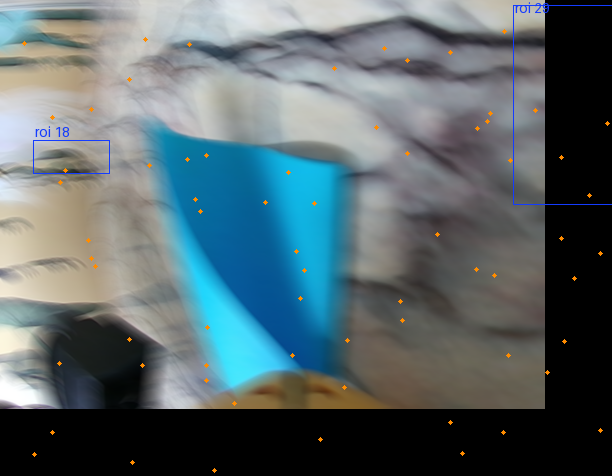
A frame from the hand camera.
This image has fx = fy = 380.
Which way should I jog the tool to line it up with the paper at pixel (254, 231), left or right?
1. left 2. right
1
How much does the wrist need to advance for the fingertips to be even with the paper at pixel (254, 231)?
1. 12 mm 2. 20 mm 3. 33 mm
3
